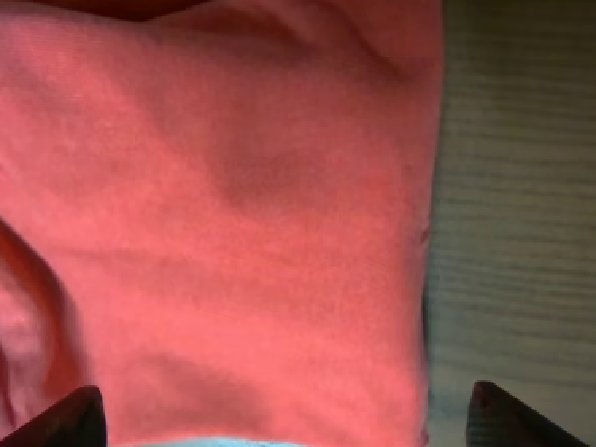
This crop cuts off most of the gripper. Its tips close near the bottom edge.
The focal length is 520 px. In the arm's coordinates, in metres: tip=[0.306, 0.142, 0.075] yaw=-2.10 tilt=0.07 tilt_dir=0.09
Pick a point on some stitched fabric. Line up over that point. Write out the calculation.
Stitched fabric: at (108, 143)
Where the gripper would land: (294, 254)
Offset right in the image ≈ -0.058 m
Offset up in the image ≈ 0.036 m
Image right, in the arm's axes = (cos(yaw), sin(yaw)) = (cos(-2.10), sin(-2.10)) = (-0.505, -0.863)
Image up, in the arm's axes = (-sin(yaw), cos(yaw)) = (0.863, -0.505)
Move = offset right · image right + offset up · image up = -0.058 · (-0.505, -0.863) + 0.036 · (0.863, -0.505) = (0.060, 0.032) m
New position = tip + move = (0.306, 0.142) + (0.060, 0.032) = (0.366, 0.174) m
Length of the move = √(0.060² + 0.032²) = 0.068 m
Lined up before the move (within 0.02 m)? 0.068 ≥ 0.02, so no
